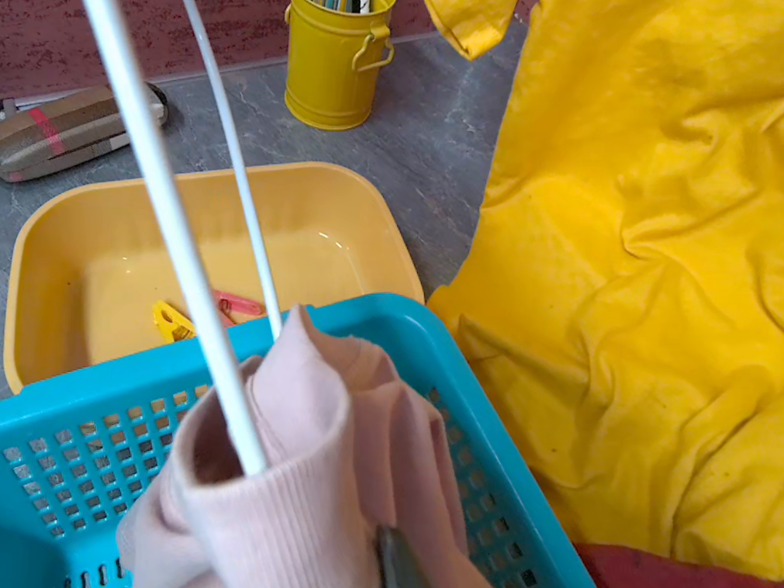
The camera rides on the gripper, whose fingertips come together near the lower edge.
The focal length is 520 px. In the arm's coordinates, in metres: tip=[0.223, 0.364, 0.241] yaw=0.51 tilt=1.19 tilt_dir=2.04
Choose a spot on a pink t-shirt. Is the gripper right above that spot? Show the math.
Pink t-shirt: pixel (282, 536)
Spot straight below the gripper: (328, 564)
Gap right in the image ≈ -0.010 m
Gap up in the image ≈ -0.005 m (measured parallel to the ground, though from here the point appears above the landing spot)
Image right, in the arm's axes = (cos(yaw), sin(yaw)) = (cos(0.51), sin(0.51)) = (0.873, 0.488)
Image up, in the arm's axes = (-sin(yaw), cos(yaw)) = (-0.488, 0.873)
Move = gap right · image right + gap up · image up = -0.010 · (0.873, 0.488) + (-0.005) · (-0.488, 0.873) = (-0.006, -0.009) m
Goal = tip + move = (0.223, 0.364) + (-0.006, -0.009) = (0.217, 0.355) m
Length of the move = √((-0.006)² + (-0.009)²) = 0.011 m
Lined up (within 0.02 m)? 0.011 < 0.02, so yes
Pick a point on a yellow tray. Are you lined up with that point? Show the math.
Yellow tray: pixel (107, 215)
Spot straight below the gripper: (328, 564)
Gap right in the image ≈ -0.141 m
Gap up in the image ≈ 0.245 m
Image right, in the arm's axes = (cos(yaw), sin(yaw)) = (cos(0.51), sin(0.51)) = (0.873, 0.488)
Image up, in the arm's axes = (-sin(yaw), cos(yaw)) = (-0.488, 0.873)
Move = gap right · image right + gap up · image up = -0.141 · (0.873, 0.488) + 0.245 · (-0.488, 0.873) = (-0.243, 0.145) m
Goal = tip + move = (0.223, 0.364) + (-0.243, 0.145) = (-0.020, 0.509) m
Length of the move = √((-0.243)² + 0.145²) = 0.283 m
Lined up (within 0.02 m)? 0.283 ≥ 0.02, so no
